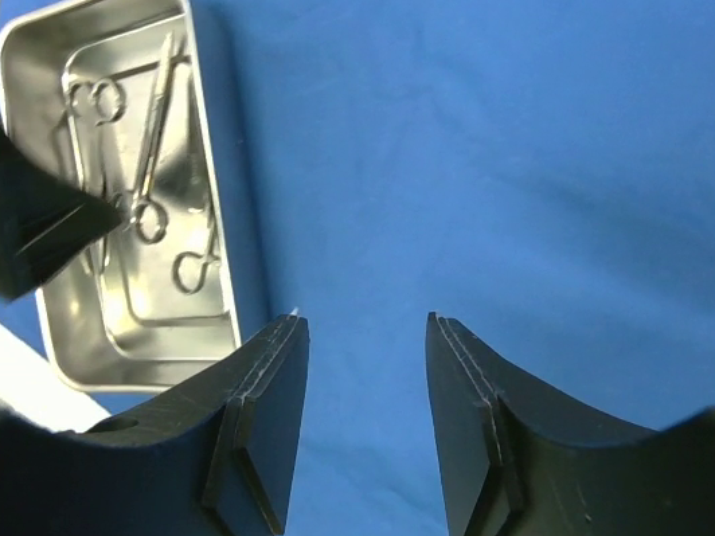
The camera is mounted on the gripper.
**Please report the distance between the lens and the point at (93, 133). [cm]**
36.9 cm from the camera.

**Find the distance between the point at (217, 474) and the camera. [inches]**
The depth is 2.7 in.

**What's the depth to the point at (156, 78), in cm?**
It's roughly 34.0 cm from the lens.

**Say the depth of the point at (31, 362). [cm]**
Somewhere near 43.7 cm.

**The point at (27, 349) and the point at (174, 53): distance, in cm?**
~27.5 cm

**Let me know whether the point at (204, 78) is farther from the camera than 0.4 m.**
No.

